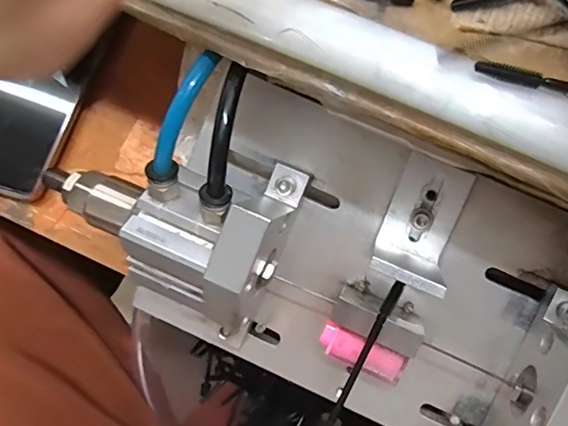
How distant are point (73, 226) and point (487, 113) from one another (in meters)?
0.29

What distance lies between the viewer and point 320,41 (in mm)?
192

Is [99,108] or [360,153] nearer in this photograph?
[360,153]

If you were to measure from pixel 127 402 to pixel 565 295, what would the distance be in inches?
14.86

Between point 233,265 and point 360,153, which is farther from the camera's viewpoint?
point 360,153

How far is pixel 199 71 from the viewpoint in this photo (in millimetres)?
221

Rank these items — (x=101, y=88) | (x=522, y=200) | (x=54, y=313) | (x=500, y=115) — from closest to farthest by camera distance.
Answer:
(x=500, y=115)
(x=522, y=200)
(x=101, y=88)
(x=54, y=313)

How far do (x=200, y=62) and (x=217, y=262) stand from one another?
90 mm

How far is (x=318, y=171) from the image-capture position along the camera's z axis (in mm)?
290

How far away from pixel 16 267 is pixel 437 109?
392 millimetres

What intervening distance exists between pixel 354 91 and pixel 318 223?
0.10 m

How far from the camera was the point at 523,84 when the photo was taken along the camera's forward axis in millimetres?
173

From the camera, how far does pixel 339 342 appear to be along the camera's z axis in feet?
0.88

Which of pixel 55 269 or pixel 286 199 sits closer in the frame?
pixel 286 199

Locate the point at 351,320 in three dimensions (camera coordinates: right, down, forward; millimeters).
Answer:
(36, 56, 256)

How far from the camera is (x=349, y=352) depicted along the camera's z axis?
0.27 metres

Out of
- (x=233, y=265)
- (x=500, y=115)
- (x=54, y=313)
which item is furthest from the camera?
(x=54, y=313)

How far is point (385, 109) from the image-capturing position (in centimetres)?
19.5

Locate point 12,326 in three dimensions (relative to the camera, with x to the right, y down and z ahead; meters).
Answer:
(-0.216, 0.091, 0.430)

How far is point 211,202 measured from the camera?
0.23 m

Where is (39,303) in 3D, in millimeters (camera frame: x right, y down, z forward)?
(-203, 76, 445)

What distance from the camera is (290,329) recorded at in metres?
0.30

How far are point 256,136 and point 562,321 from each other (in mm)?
199
